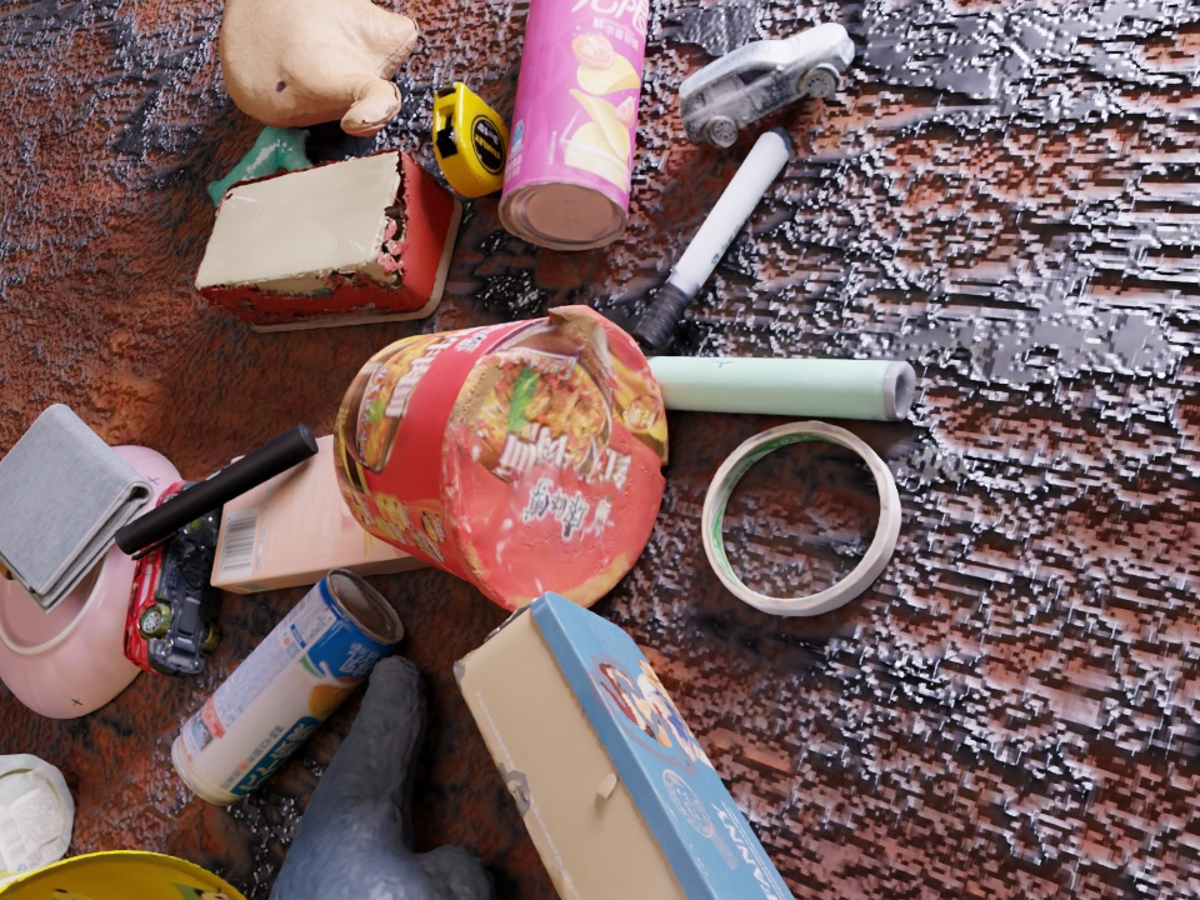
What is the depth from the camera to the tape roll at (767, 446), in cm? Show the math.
Edges: (700, 518), (900, 518)
Real span across the view ≈ 8.7 cm
Apparent span = 900 - 700 = 200 px
Focal length ≈ 1150 px
Distance = focal length * real span / apparent span = 1150 * 8.7 / 200 = 50.0 cm
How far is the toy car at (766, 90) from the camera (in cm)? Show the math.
Edges: (682, 124), (853, 41)
Real span across the view ≈ 9.5 cm
Apparent span = sqrt((853 - 682)^2 + (124 - 41)^2) = 190 px
Distance = focal length * real span / apparent span = 1150 * 9.5 / 190 = 57.5 cm
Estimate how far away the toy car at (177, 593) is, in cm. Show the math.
Edges: (192, 522), (191, 675)
Real span across the view ≈ 9.4 cm
Apparent span = sqrt((192 - 191)^2 + (675 - 522)^2) = 153 px
Distance = focal length * real span / apparent span = 1150 * 9.4 / 153 = 70.7 cm
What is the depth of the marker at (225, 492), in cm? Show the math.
Edges: (120, 547), (313, 435)
Real span across the view ≈ 13.0 cm
Apparent span = sqrt((313 - 120)^2 + (547 - 435)^2) = 223 px
Distance = focal length * real span / apparent span = 1150 * 13.0 / 223 = 67.0 cm
